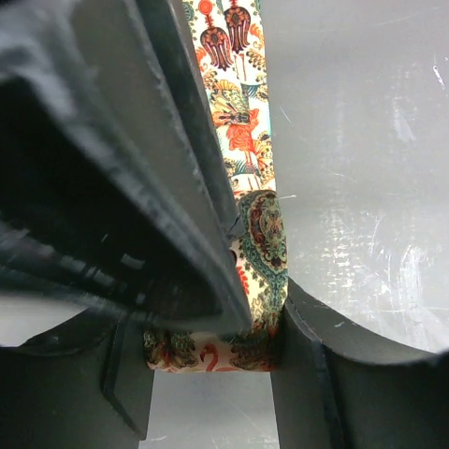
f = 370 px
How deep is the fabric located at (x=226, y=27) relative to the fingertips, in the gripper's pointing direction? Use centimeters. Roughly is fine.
Approximately 7 cm.
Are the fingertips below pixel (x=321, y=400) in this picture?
No.
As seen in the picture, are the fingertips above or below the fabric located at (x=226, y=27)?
Below.
